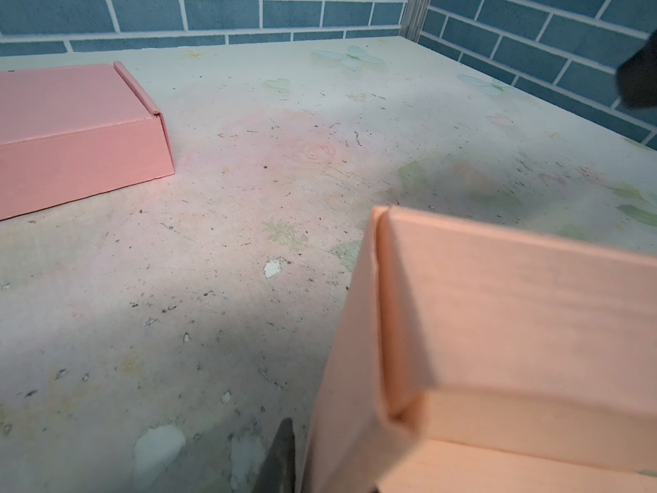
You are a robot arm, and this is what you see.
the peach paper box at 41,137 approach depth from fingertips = 4.6 inches
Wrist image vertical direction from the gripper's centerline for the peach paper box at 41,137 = Up
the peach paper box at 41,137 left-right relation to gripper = Left
